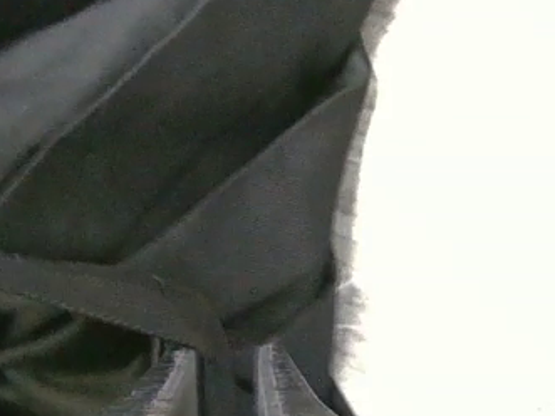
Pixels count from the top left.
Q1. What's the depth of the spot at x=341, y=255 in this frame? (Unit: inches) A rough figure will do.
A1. 12 in

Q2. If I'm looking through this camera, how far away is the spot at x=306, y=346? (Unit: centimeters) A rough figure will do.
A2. 27 cm

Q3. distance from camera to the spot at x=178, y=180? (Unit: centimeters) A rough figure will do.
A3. 26 cm

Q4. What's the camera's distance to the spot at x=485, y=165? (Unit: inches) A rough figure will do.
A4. 11 in

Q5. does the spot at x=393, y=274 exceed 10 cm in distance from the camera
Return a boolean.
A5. true

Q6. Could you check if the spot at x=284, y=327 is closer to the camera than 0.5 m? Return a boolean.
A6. true

